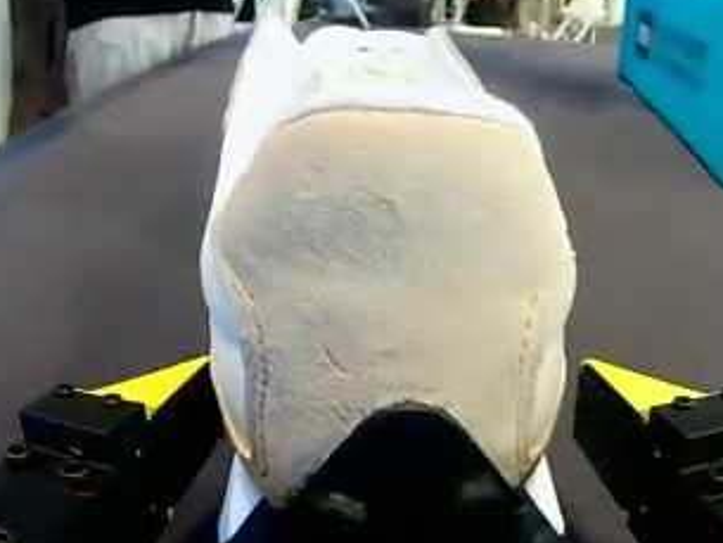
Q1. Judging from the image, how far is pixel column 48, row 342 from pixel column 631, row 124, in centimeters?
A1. ~46.9 centimeters

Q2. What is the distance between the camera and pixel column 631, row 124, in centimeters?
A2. ~39.6 centimeters

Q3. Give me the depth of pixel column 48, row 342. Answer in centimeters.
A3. ~19.0 centimeters

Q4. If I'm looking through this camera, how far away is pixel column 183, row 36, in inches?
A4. ~33.8 inches

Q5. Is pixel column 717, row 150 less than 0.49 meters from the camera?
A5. yes

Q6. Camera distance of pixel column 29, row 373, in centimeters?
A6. ~17.5 centimeters

